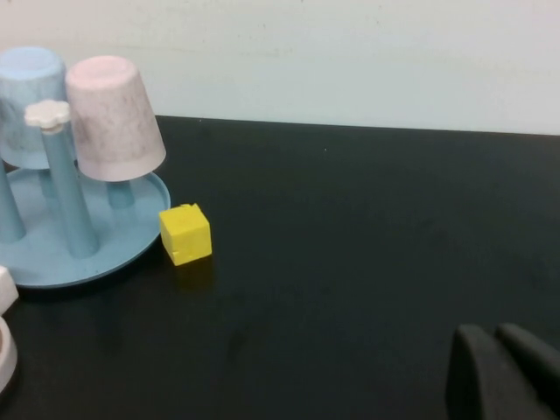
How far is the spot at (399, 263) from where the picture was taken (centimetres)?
39.9 cm
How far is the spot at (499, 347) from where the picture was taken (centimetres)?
10.0 cm
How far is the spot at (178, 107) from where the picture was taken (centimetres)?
55.7 cm
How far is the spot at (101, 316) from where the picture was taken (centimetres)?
35.3 cm
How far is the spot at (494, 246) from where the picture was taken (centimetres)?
41.6 cm
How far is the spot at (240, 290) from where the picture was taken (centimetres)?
37.3 cm
